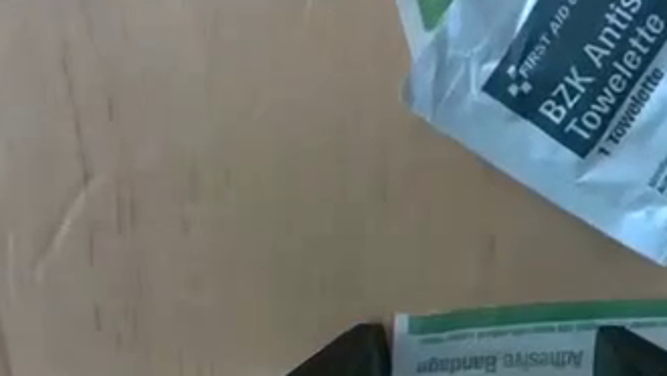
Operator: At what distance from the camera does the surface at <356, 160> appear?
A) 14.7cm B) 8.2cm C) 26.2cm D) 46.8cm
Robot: B) 8.2cm
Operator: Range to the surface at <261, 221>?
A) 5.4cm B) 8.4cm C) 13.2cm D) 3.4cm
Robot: B) 8.4cm
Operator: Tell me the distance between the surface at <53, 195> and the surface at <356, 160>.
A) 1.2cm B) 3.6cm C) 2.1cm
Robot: B) 3.6cm
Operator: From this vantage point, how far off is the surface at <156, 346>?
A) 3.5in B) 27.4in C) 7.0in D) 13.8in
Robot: A) 3.5in
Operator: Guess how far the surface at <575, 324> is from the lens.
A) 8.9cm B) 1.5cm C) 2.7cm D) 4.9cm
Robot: A) 8.9cm
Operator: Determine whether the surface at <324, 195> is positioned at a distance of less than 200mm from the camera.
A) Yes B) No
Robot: A) Yes
